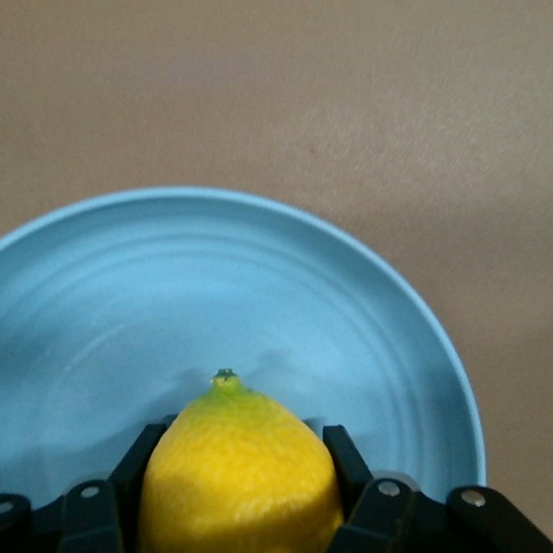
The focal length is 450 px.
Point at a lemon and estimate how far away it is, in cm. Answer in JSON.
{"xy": [241, 478], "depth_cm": 11.0}
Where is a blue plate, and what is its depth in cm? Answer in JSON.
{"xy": [77, 333], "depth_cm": 15.5}
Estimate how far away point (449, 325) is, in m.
0.173
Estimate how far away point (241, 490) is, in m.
0.108
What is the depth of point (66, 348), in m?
0.155
